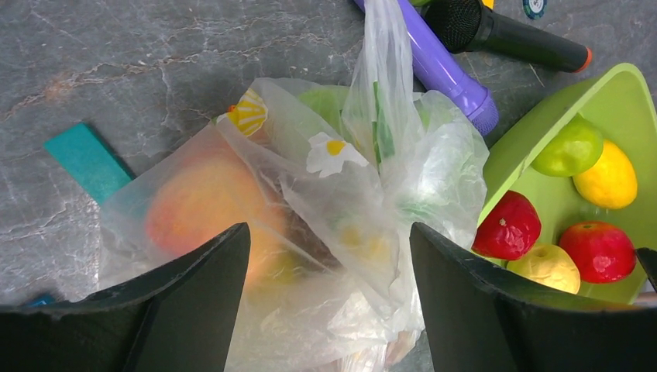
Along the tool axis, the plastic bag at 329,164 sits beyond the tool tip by 3.2cm.
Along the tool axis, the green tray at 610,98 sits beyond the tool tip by 24.9cm.
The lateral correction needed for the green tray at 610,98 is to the right.
